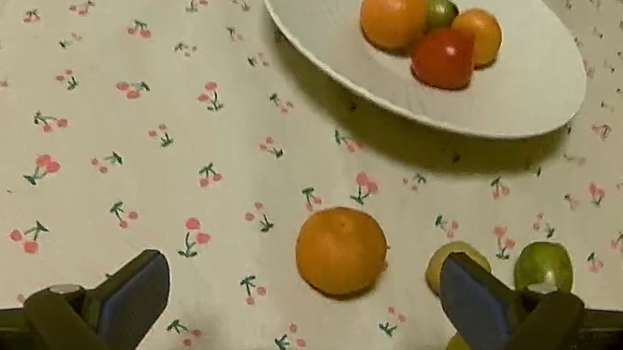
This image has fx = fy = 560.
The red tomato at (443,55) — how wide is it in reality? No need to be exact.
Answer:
about 4 cm
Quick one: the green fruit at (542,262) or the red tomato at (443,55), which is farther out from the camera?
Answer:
the red tomato
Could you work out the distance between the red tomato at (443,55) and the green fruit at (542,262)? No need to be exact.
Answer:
about 13 cm
